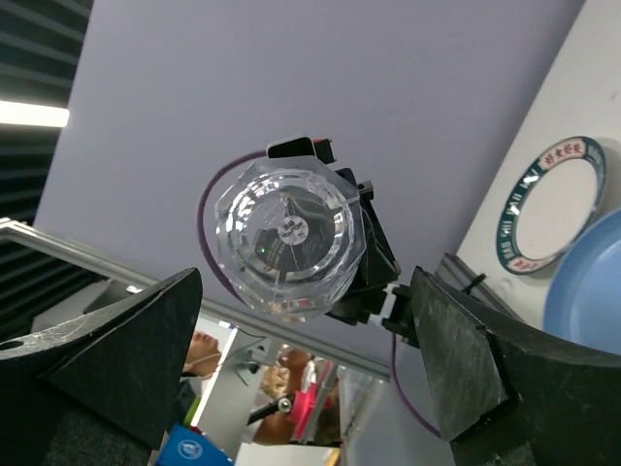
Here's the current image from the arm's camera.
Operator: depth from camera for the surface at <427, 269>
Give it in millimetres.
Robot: About 832 millimetres.
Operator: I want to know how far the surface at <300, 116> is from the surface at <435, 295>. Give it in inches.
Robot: About 27.7 inches.
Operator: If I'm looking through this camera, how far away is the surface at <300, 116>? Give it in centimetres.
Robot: About 77.0 centimetres.
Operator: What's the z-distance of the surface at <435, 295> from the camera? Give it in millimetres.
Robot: About 118 millimetres.
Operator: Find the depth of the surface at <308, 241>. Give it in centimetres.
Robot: About 16.5 centimetres.
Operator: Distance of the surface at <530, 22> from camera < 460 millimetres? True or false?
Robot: False.
